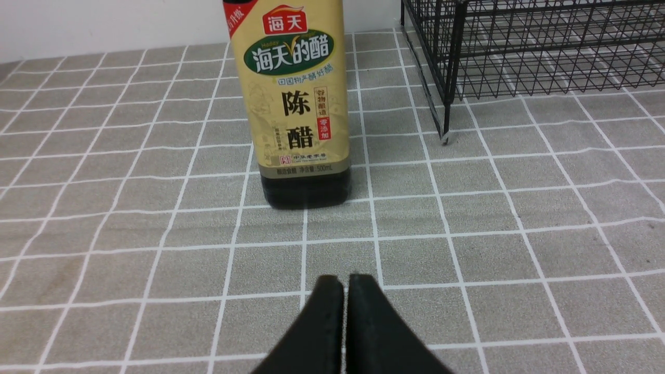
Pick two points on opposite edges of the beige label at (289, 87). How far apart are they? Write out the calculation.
Physical size ≈ 6.1 cm
Endpoints: (242, 90), (346, 84)
Size in pixels = √((346 - 242)² + (90 - 84)²) = 104 px
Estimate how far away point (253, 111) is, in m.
0.282
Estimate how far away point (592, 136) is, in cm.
37.9
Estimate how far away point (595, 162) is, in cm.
35.5
